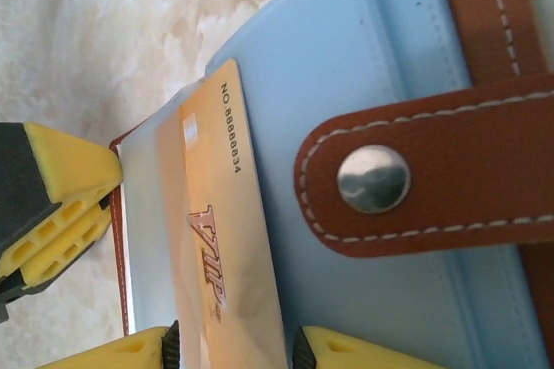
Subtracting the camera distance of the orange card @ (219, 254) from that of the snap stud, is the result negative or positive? Negative
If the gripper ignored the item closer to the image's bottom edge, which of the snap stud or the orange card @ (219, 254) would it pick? The snap stud
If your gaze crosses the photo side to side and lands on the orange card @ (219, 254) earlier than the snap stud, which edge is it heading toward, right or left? Right
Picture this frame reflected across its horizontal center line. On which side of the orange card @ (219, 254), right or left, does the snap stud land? Right
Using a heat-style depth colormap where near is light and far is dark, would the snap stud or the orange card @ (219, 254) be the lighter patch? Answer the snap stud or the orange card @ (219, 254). The snap stud
